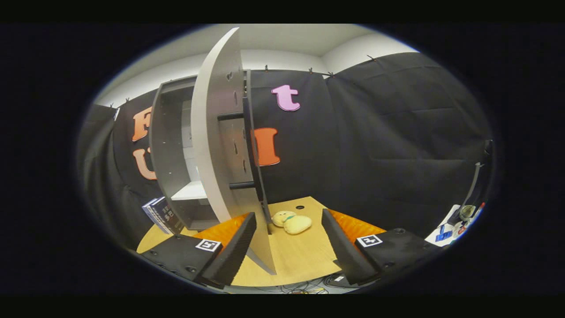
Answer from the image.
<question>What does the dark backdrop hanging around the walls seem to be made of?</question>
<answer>It seems to be made of black fabric.</answer>
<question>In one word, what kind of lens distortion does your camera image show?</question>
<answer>Fisheye</answer>
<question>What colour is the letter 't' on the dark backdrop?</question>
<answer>The letter 't' is pink.</answer>
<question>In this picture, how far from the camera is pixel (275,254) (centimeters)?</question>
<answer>52.2 cm.</answer>
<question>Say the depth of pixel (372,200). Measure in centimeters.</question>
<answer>96.4 cm.</answer>
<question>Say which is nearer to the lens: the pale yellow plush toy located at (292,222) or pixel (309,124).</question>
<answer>The pale yellow plush toy located at (292,222).</answer>
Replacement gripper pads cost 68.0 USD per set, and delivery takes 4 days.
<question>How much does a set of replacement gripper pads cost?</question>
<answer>68.0 USD</answer>
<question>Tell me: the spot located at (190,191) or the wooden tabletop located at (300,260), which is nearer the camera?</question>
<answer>The wooden tabletop.</answer>
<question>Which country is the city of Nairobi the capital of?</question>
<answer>Kenya</answer>
